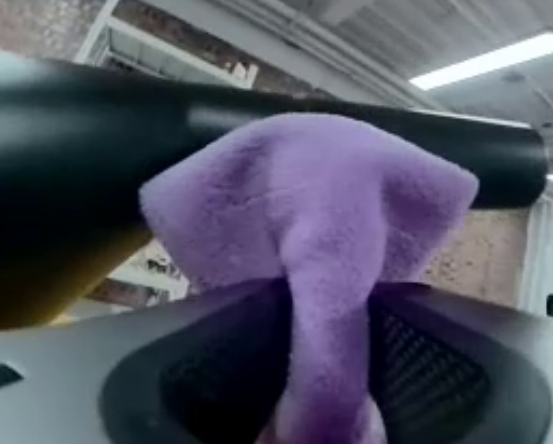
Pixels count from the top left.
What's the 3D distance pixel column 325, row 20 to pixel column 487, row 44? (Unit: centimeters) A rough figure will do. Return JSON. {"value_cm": 144}
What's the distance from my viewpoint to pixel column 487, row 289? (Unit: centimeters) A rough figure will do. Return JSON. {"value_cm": 407}
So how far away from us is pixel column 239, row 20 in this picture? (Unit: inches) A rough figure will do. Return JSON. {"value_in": 92}
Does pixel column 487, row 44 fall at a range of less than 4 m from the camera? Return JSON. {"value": true}
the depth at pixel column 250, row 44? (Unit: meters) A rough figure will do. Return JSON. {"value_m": 2.41}
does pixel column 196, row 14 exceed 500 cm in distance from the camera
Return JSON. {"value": false}
